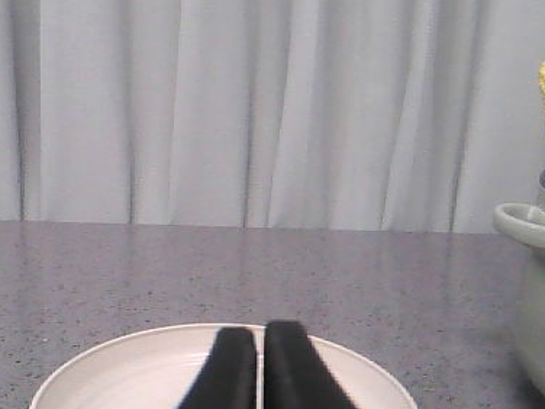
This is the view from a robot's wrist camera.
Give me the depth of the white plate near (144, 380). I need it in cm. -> About 42.3 centimeters from the camera.
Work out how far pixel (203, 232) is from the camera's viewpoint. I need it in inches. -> That's 30.9 inches.
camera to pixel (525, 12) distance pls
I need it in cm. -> Somewhere near 78.5 centimeters.
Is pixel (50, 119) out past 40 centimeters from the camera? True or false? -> true
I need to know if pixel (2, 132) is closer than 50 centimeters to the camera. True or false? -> false
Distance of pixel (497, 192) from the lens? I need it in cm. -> 83.6 centimeters.
